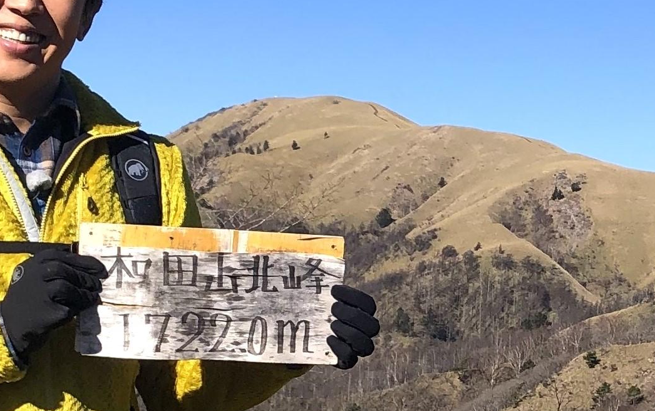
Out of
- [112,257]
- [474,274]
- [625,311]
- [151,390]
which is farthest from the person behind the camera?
[474,274]

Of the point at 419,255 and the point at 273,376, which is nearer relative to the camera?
the point at 273,376

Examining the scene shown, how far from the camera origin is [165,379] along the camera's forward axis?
2.09m

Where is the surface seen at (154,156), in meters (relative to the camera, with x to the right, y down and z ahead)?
(-0.33, -0.09, 2.01)

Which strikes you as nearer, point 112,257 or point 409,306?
point 112,257

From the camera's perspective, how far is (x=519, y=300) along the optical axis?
68874mm

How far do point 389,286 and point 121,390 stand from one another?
71556 millimetres

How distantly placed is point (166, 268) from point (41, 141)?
1.17 feet

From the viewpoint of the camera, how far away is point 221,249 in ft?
6.24

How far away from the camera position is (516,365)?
52693 millimetres

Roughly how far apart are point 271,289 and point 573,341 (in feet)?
172

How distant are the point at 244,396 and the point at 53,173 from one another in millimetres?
563

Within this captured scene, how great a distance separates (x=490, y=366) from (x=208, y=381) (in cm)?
5333

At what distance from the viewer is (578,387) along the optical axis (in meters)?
42.5

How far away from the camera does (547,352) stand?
53127mm

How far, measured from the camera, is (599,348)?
47040 mm

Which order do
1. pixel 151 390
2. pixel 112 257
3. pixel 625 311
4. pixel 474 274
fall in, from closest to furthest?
pixel 112 257
pixel 151 390
pixel 625 311
pixel 474 274

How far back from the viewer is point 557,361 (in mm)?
47442

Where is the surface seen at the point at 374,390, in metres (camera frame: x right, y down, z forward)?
(2.42, 9.57, 54.35)

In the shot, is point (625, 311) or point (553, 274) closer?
point (625, 311)

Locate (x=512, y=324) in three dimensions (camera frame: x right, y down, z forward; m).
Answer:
(11.42, 7.41, 65.66)

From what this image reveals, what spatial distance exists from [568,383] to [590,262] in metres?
37.9

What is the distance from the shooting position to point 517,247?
247ft
